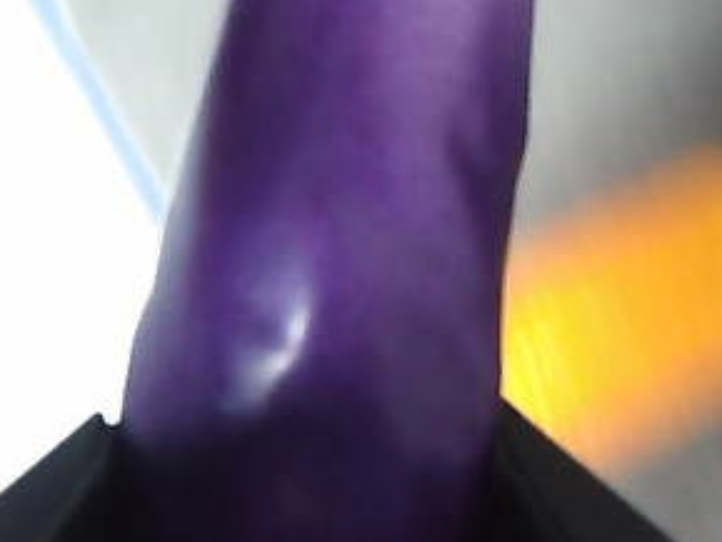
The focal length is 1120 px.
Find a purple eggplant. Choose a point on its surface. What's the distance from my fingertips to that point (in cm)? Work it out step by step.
Where the fingertips would meet: pixel (301, 441), depth ≈ 12.3 cm
Purple eggplant: pixel (313, 380), depth ≈ 9.1 cm
Forward = object depth - fingertip depth = 9.1 - 12.3 = -3.2 cm
Right of the fingertips ≈ 0.1 cm
Down from the fingertips ≈ -1.3 cm
Total distance = sqrt(forward^2 + right^2 + down^2) = sqrt((-3.2)^2 + 0.1^2 + (-1.3)^2) = 3.5 cm
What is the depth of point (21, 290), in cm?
30.1
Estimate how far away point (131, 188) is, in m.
0.293
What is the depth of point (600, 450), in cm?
27.6
